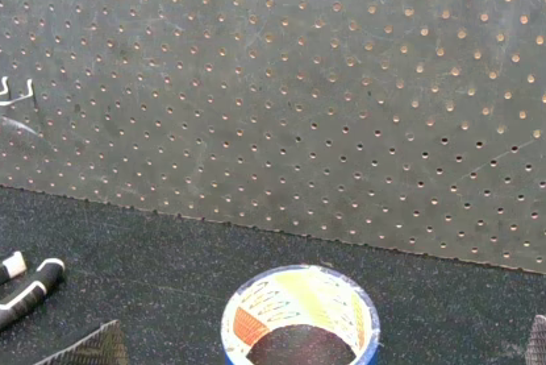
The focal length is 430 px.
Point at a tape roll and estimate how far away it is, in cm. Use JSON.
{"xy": [305, 294], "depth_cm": 28.9}
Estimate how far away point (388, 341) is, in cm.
29.2
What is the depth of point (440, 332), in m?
0.30
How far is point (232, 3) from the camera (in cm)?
32.6
